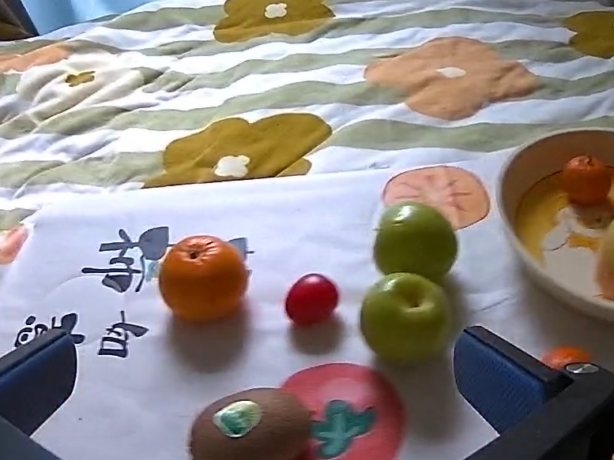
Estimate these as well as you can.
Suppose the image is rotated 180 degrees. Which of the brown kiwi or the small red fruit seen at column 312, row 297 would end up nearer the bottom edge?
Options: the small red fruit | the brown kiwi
the small red fruit
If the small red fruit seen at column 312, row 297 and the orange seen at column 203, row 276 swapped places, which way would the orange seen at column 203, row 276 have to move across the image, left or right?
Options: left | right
right
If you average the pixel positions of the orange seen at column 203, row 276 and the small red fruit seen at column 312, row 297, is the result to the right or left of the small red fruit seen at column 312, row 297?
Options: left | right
left
